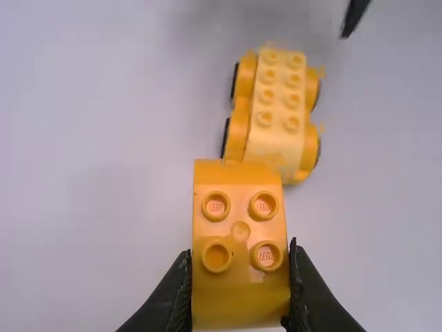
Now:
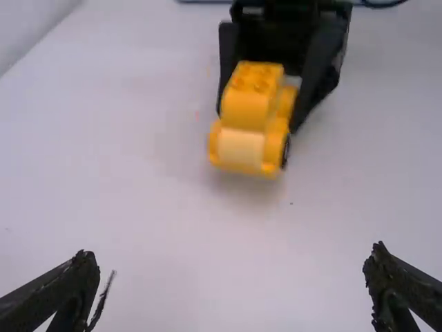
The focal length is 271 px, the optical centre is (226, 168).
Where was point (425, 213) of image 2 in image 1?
[393, 172]
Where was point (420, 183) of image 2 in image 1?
[394, 139]
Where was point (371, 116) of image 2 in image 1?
[355, 56]
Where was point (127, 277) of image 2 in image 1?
[45, 229]
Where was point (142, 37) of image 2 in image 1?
out of view
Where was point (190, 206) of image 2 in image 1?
[131, 146]
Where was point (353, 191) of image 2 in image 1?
[323, 142]
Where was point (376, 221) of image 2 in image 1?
[342, 178]
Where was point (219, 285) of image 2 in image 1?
[159, 241]
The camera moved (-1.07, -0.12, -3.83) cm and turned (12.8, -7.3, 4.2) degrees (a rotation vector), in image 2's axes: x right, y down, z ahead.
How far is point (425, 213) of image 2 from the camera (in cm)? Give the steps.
Same point in image 1: (393, 172)
Lens distortion: small
Corrected for the turn = (393, 172) rotated by (-12.8, 7.3, -4.2) degrees = (452, 222)
Shift in x = 452 - 425 = 27 px
Pixels from centre = 452 - 226 = 226 px
Depth = (focal length · move right - pixels from centre · move ahead) / shift = (271 · (-1.07) - 226 · (-3.83)) / 27 = (-289.97 - (-865.58)) / 27 = 575.61 / 27 = 21.3 cm
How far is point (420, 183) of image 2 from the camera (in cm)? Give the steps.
Same point in image 1: (394, 139)
Lens distortion: small
Corrected for the turn = (394, 139) rotated by (-12.8, 7.3, -4.2) degrees = (445, 185)
Shift in x = 445 - 420 = 25 px
Pixels from centre = 445 - 226 = 219 px
Depth = (focal length · move right - pixels from centre · move ahead) / shift = (271 · (-1.07) - 219 · (-3.83)) / 25 = (-289.97 - (-838.77)) / 25 = 548.8 / 25 = 22.0 cm
